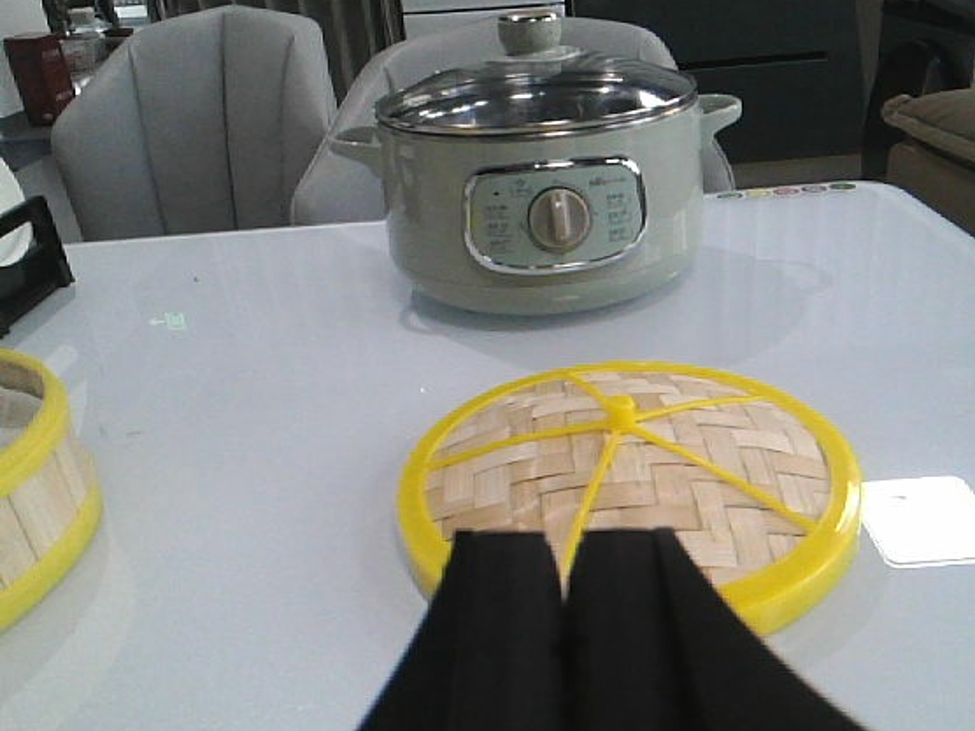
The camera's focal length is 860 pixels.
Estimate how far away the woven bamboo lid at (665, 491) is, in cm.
40.6
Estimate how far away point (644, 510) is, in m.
0.366
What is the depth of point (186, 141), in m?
1.490
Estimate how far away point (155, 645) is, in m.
0.360
